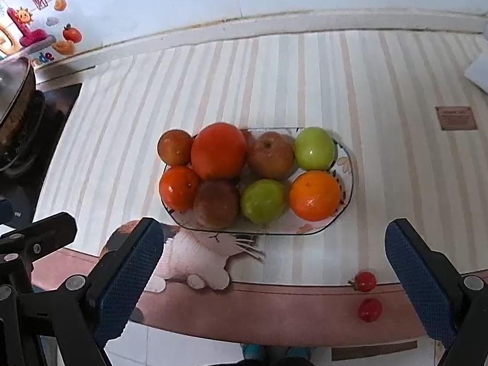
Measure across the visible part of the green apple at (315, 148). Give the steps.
Actual size ≈ 5.3 cm
Edges: (294, 148), (335, 148)
Apparent size = 335 - 294 = 41 px
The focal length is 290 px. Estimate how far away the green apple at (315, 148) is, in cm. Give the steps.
Depth = focal length × actual size / apparent size = 290 × 5.3 / 41 = 37.5 cm
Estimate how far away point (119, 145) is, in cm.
50.3
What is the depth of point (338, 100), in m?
0.475
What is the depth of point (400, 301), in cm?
30.2
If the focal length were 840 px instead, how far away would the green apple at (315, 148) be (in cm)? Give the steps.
Depth = focal length × actual size / apparent size = 840 × 5.3 / 41 = 108.6 cm
